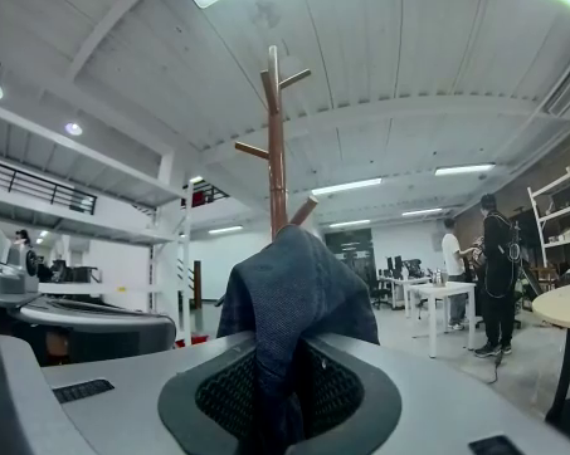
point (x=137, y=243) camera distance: 5.2 feet
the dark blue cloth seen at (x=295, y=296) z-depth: 0.3 feet
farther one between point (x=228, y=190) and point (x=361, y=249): point (x=361, y=249)
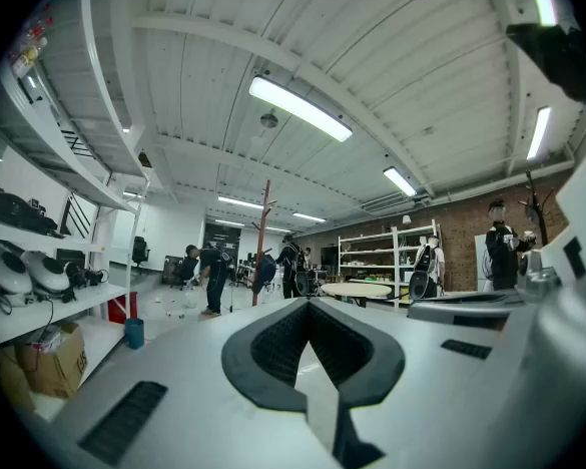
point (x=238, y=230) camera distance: 18.4 feet
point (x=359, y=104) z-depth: 4.0 feet
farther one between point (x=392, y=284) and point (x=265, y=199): point (x=392, y=284)
